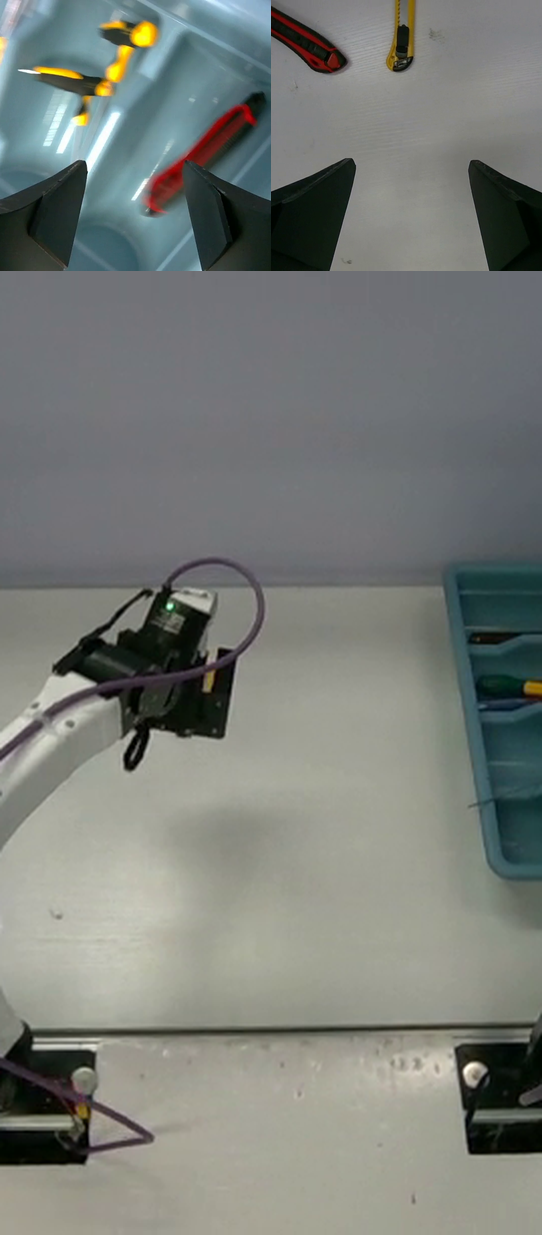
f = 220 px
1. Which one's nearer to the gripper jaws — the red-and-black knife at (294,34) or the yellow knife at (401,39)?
the yellow knife
